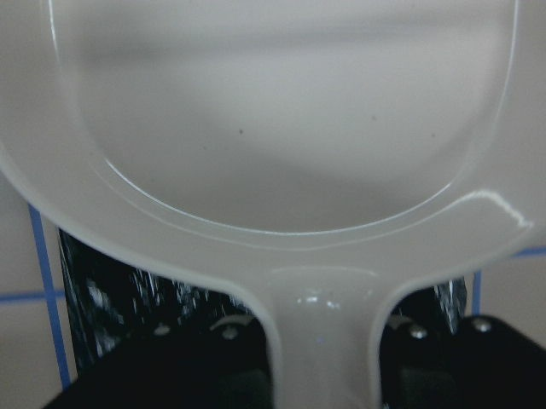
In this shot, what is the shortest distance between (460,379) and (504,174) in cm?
12.2

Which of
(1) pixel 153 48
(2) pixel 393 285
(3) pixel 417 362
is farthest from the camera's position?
(1) pixel 153 48

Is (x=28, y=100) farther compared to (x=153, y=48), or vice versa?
(x=153, y=48)

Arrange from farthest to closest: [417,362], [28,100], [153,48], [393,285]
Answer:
[153,48], [28,100], [393,285], [417,362]

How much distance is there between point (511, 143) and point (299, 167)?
3.93 inches

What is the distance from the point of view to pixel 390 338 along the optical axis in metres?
0.11

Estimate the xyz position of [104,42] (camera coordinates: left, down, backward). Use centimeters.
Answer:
(7.9, -7.3, -18.0)

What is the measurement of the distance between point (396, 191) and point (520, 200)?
5.2 centimetres

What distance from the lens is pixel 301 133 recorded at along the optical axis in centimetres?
19.0

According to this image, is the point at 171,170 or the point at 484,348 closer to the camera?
the point at 484,348

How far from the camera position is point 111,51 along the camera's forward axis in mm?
181

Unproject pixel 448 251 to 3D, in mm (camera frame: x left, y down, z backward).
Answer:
(-65, 19, -155)

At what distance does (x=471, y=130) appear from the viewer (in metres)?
0.20

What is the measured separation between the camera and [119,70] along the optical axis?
182 millimetres

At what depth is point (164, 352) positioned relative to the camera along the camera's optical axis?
0.321ft

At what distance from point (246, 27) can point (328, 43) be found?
0.04 m

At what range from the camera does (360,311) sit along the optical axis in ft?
0.40

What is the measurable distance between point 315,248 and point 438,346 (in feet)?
0.23

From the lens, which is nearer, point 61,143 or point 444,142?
point 61,143

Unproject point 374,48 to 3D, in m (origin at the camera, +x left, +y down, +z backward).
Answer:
(-0.044, -0.073, -0.186)

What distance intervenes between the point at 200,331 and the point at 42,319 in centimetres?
40.3

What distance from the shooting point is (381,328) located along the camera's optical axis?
11.5 cm

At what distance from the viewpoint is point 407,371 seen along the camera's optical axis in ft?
0.31
